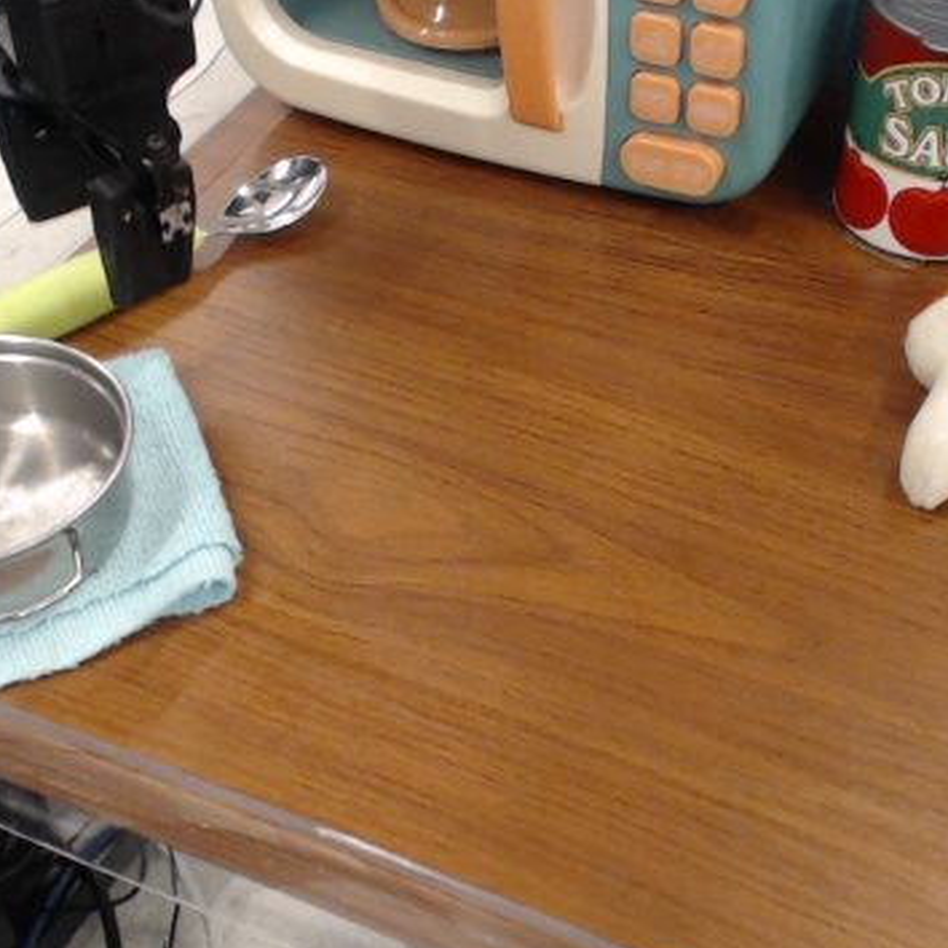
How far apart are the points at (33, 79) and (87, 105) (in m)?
0.019
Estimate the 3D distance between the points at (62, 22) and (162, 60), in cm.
3.7
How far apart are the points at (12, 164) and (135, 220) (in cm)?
7.0
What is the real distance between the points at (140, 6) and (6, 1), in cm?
3.7
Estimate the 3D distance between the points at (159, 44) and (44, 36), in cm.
3.6
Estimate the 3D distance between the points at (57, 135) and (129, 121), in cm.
4.5
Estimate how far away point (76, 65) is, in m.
0.465
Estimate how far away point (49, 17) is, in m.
0.450
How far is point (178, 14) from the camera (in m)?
0.478
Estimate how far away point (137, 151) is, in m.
0.463
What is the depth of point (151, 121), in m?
0.472
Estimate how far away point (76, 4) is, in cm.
45.2
